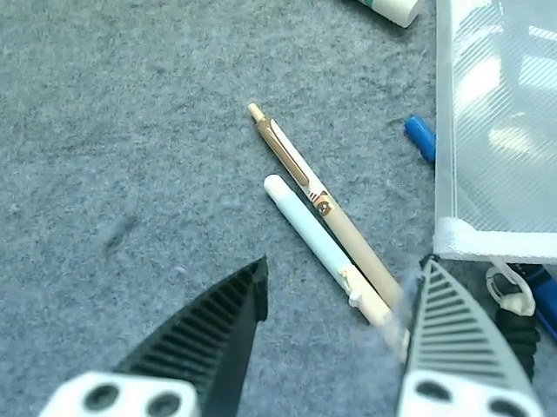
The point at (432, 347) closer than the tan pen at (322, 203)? Yes
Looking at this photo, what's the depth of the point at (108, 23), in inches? 10.2 in
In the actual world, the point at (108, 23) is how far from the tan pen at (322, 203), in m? 0.187 m
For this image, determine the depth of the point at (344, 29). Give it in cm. 22.8 cm
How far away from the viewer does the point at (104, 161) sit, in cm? 24.3 cm
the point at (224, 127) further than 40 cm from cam No
